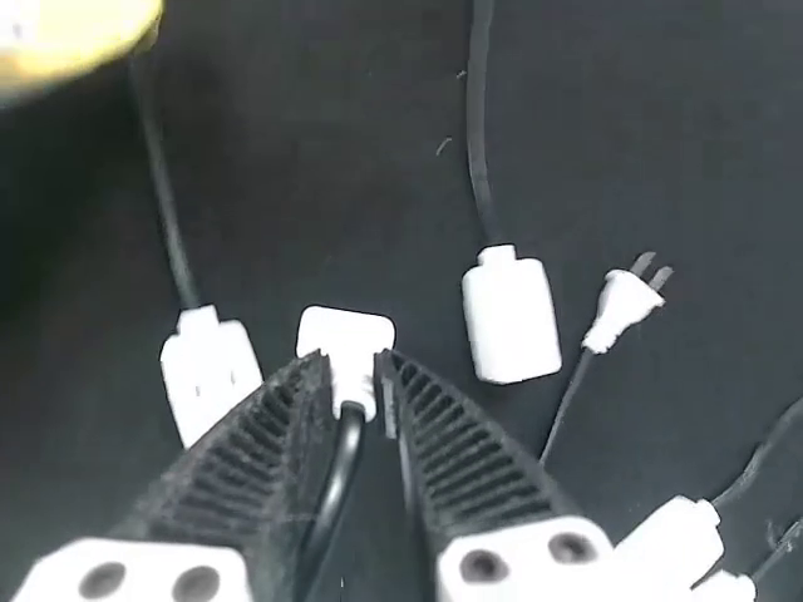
**Question:** Does the white plug at 511,325 fit in 60 mm of space side to side?
**Answer:** yes

**Question:** What's the physical length of the white plug at 511,325?
**Answer:** 58 mm

